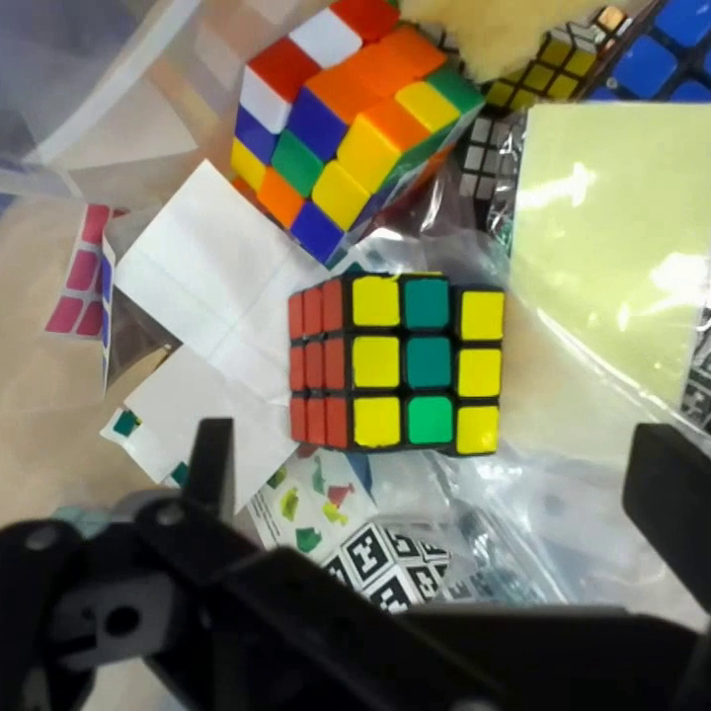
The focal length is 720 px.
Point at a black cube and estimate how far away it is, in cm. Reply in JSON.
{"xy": [398, 362], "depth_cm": 22.5}
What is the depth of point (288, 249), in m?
0.27
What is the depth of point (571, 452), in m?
0.24
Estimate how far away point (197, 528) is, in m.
0.11
